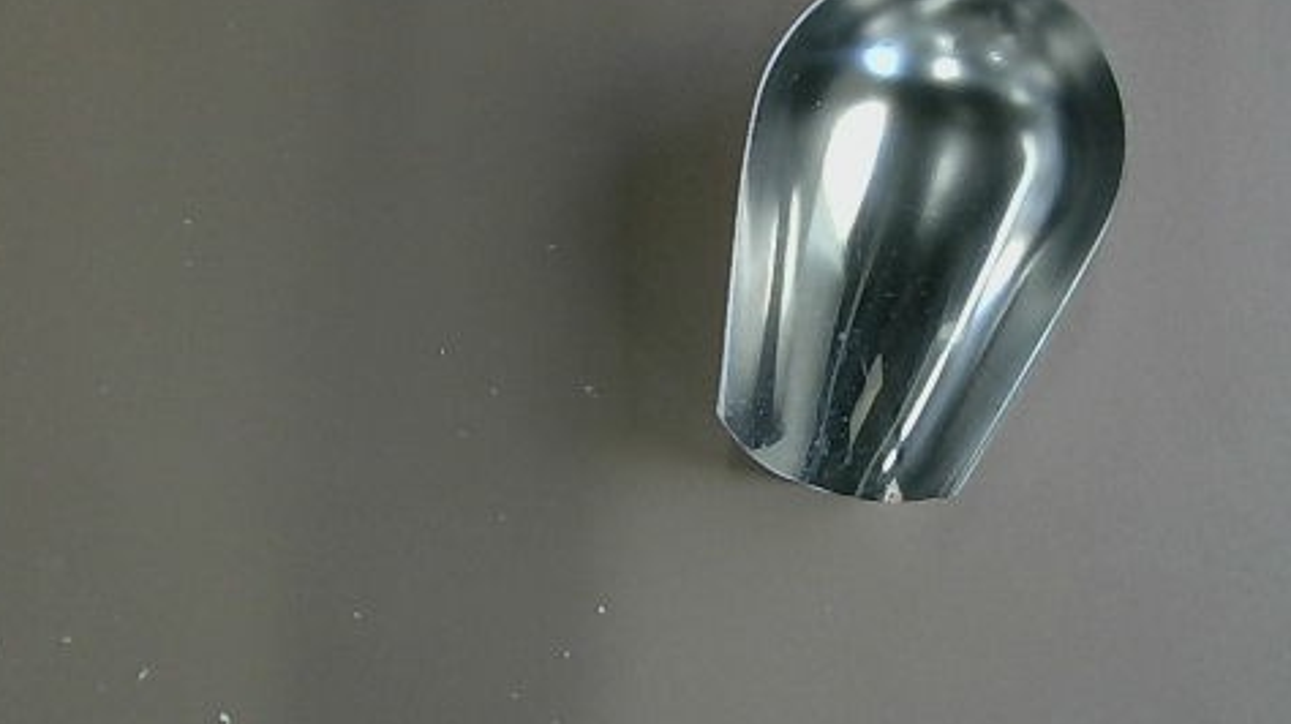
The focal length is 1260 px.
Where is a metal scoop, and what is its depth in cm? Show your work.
Position in the image: (932, 170)
Opposite edges: (766, 72), (1123, 135)
Apparent span = sqrt((1123 - 766)^2 + (135 - 72)^2) = 363 px
True span ≈ 9.2 cm
Distance from the camera = focal length * true span / apparent span = 1260 * 9.2 / 363 = 31.9 cm
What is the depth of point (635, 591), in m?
0.360
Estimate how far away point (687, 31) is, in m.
0.360
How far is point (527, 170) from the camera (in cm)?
36.0
